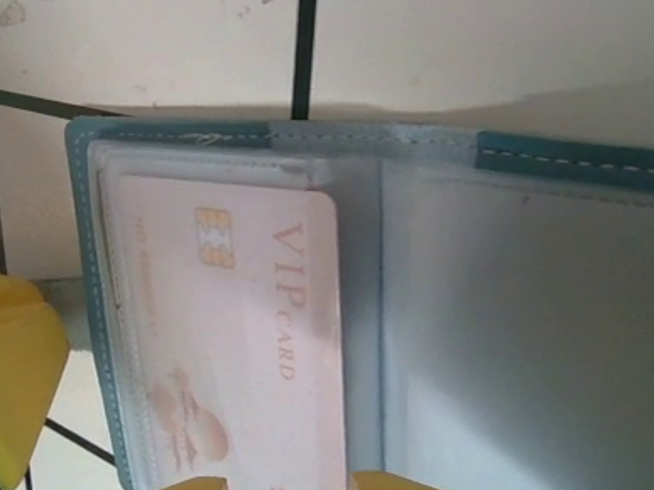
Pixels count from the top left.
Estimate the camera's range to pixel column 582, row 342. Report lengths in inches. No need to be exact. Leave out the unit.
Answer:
4
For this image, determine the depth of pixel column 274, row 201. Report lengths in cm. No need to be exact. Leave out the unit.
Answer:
12
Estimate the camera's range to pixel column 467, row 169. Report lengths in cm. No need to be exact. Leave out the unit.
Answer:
11
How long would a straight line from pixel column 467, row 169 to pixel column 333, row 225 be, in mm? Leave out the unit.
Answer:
24
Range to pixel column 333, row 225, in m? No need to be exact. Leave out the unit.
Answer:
0.11
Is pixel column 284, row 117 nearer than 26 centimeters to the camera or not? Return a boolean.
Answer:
True
